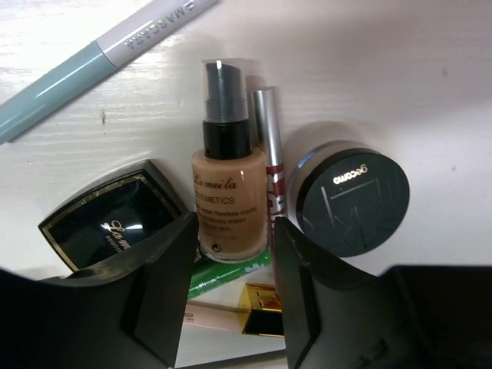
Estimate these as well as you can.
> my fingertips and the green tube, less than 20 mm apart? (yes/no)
no
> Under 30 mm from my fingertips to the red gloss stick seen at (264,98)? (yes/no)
no
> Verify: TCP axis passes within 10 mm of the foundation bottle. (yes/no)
no
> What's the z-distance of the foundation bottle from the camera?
136 mm
